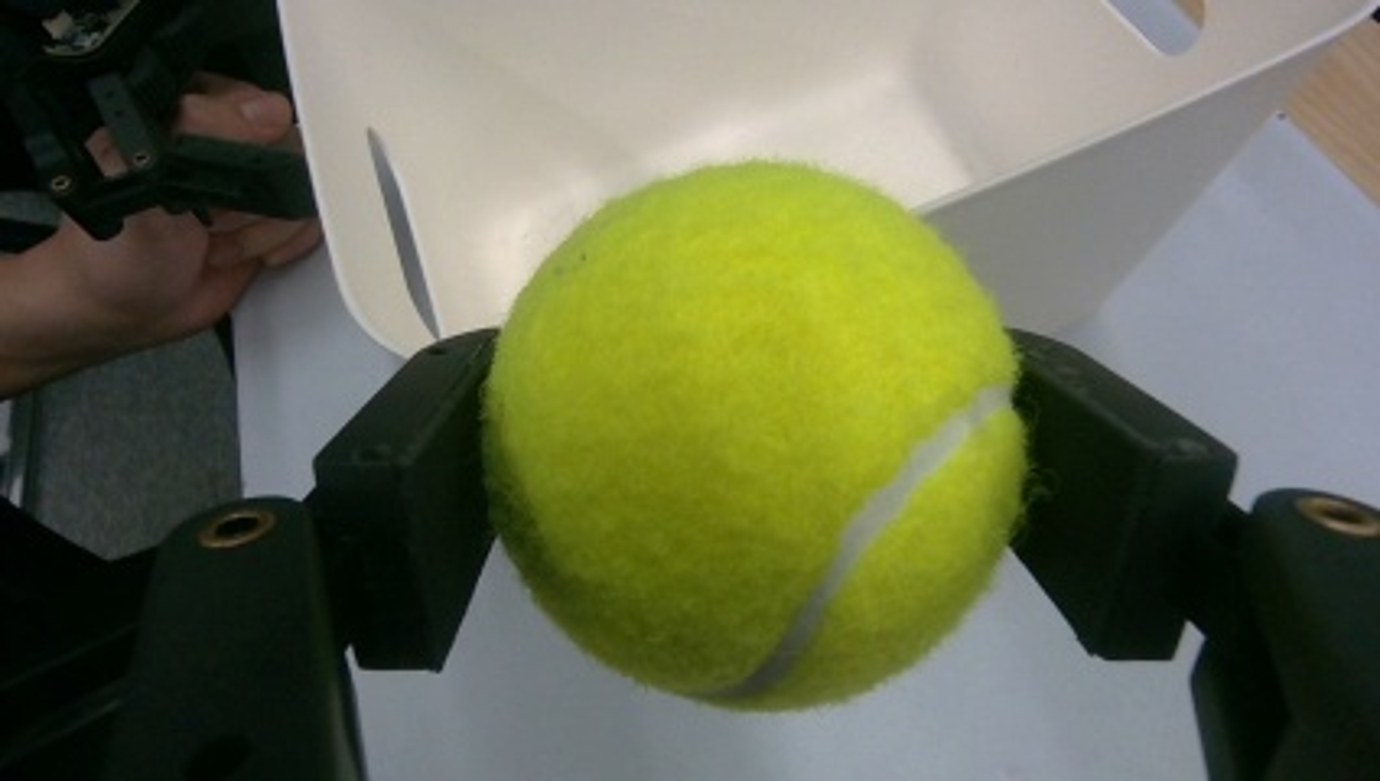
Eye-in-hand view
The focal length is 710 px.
> Grasp planning: width of the tennis ball, in metres?
0.059 metres
> What distance separates the tennis ball from the camera, in metres?
0.067 metres
